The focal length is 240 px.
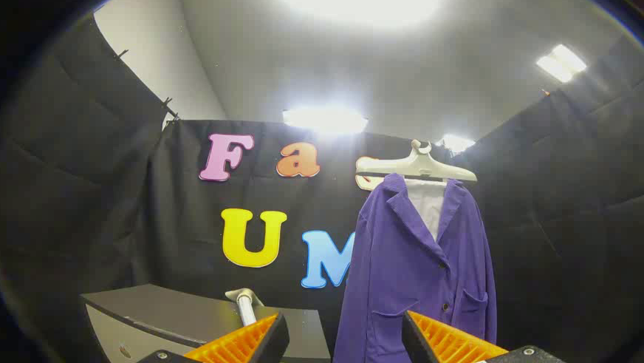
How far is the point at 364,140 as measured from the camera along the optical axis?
1.420m

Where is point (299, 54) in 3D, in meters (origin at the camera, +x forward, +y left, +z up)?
(2.071, 0.248, 1.444)

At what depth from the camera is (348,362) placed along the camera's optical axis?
42.8cm

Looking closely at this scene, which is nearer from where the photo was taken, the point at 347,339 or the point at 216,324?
the point at 216,324

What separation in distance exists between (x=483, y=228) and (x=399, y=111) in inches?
106.15

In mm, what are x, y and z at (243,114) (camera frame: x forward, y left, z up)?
(3012, 1049, 1036)

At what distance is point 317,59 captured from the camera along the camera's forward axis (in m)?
2.154

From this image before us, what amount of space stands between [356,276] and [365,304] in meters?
0.084

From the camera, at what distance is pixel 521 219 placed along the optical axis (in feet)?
2.491

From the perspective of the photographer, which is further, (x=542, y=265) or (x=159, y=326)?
(x=542, y=265)

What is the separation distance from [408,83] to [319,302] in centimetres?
257.7

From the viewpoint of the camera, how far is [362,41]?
189.3 centimetres

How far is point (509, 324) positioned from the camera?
592mm

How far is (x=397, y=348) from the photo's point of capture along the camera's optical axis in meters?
0.417

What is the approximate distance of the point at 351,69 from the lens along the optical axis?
2.289m

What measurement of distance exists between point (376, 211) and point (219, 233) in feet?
2.556

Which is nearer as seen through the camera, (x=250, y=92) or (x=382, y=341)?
(x=382, y=341)
